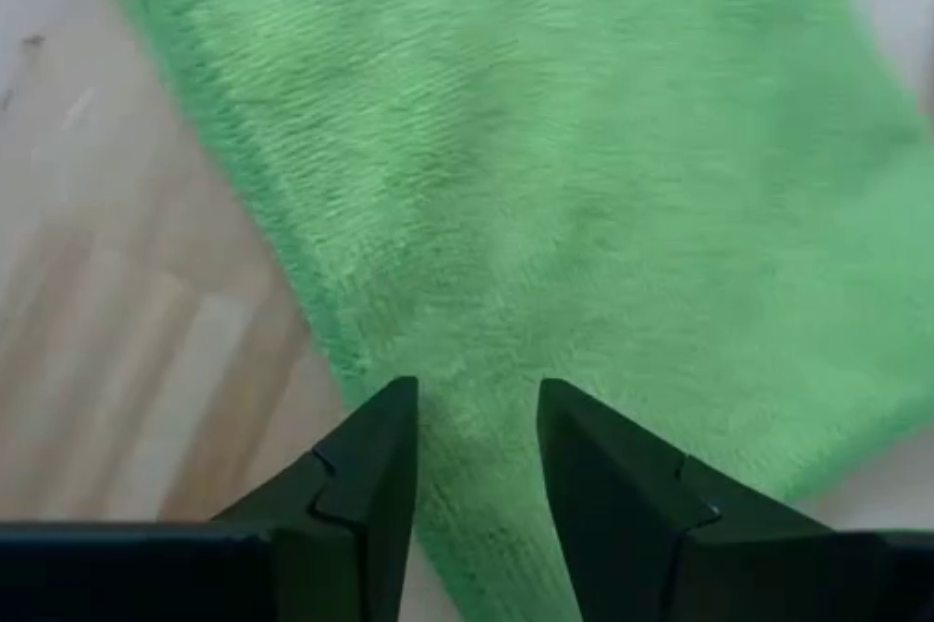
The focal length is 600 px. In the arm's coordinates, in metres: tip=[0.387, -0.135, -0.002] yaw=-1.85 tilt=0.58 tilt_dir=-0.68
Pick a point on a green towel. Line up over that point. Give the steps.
Green towel: at (597, 178)
Going straight down, the gripper lands at: (475, 409)
Offset right in the image ≈ 0.028 m
Offset up in the image ≈ 0.050 m
Image right, in the arm's axes = (cos(yaw), sin(yaw)) = (cos(-1.85), sin(-1.85)) = (-0.276, -0.961)
Image up, in the arm's axes = (-sin(yaw), cos(yaw)) = (0.961, -0.276)
Move = offset right * image right + offset up * image up = 0.028 * (-0.276, -0.961) + 0.050 * (0.961, -0.276) = (0.040, -0.041) m
Target = tip + move = (0.387, -0.135) + (0.040, -0.041) = (0.427, -0.176) m
Distance to move = sqrt(0.040^2 + (-0.041)^2) = 0.057 m
Lined up before moving (within 0.02 m)? 0.057 >= 0.02, so no
